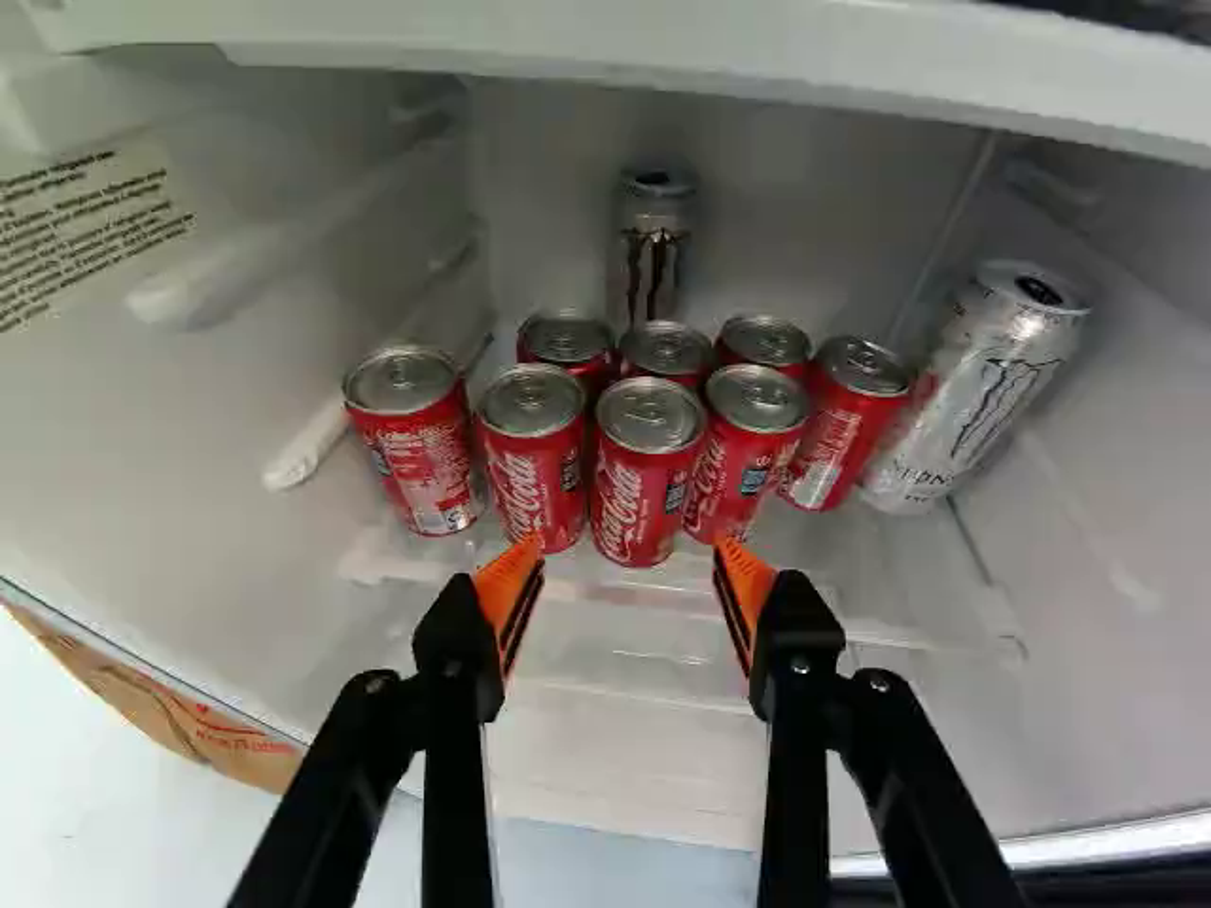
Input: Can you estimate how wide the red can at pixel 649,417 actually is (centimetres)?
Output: Just about 4.4 cm.
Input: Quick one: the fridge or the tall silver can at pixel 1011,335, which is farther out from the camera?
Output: The tall silver can.
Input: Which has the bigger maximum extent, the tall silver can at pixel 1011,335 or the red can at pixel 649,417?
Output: The tall silver can, by longest dimension.
